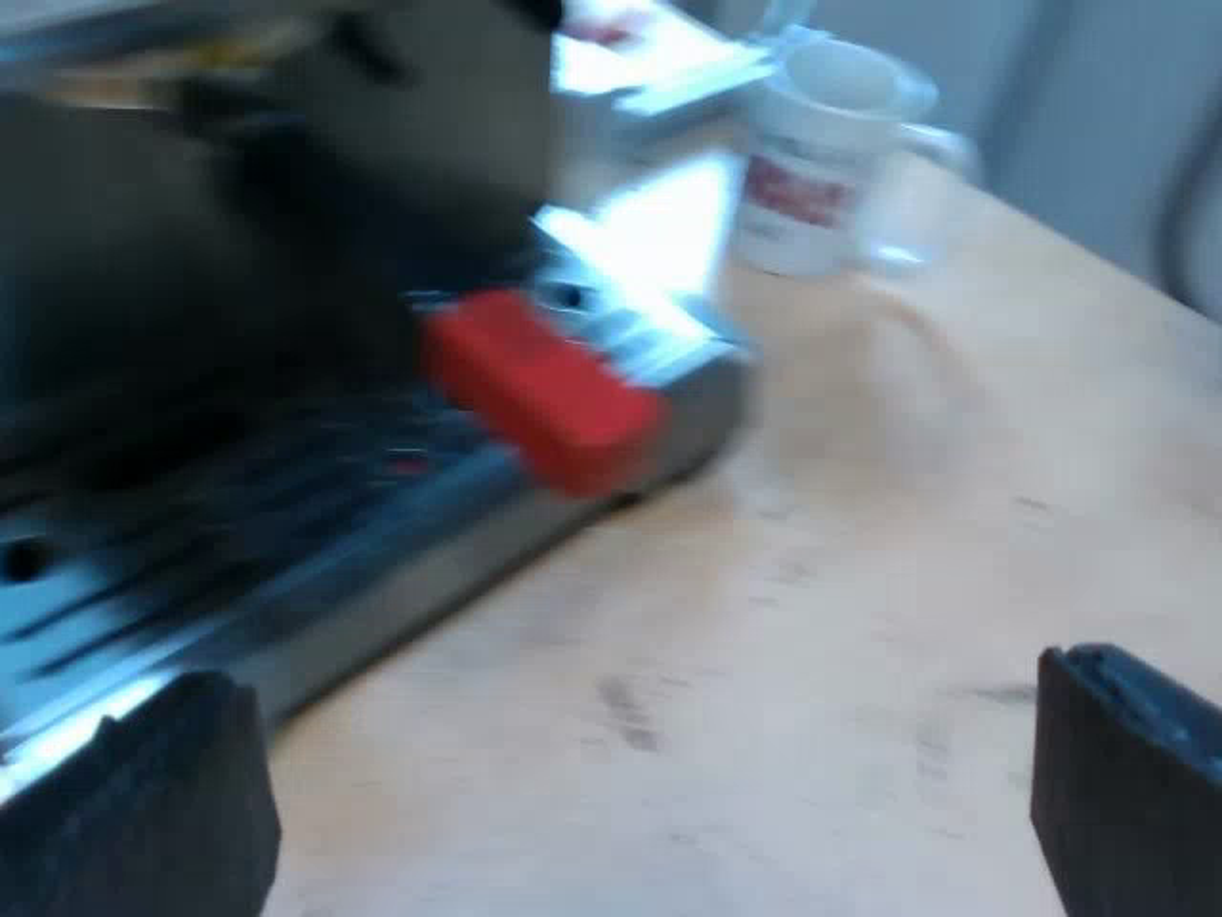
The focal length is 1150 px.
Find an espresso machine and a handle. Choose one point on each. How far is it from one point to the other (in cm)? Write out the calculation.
Espresso machine: pixel (382, 554), depth ~ 36.6 cm
Handle: pixel (541, 394), depth ~ 21.8 cm
Difference across the image ~ 7.2 cm
Depth difference = 36.6 - 21.8 = 14.8 cm
Straight-line distance = sqrt(difference across the image**2 + depth difference**2) = sqrt(7.2**2 + 14.8**2) = 16.5 cm
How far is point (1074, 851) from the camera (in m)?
0.11
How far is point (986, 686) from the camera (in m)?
0.43
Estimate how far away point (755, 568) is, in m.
0.46
